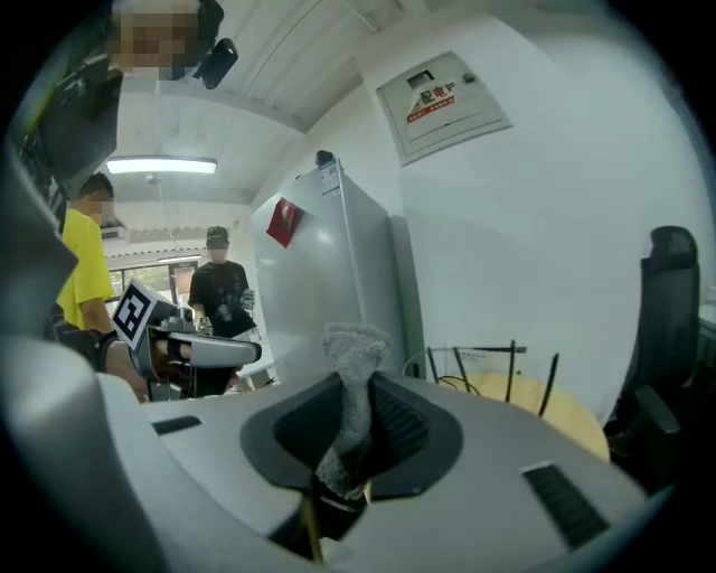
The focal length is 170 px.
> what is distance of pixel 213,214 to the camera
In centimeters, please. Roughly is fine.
The depth is 250 centimeters.
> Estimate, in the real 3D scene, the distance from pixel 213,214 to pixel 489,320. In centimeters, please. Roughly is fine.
About 406 centimeters apart.
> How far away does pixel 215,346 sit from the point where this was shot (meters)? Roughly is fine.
Approximately 0.15 meters.
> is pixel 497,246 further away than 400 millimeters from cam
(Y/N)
Y
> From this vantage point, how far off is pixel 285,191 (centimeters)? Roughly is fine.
57 centimeters.
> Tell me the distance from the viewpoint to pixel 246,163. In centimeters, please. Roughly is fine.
172 centimeters from the camera.
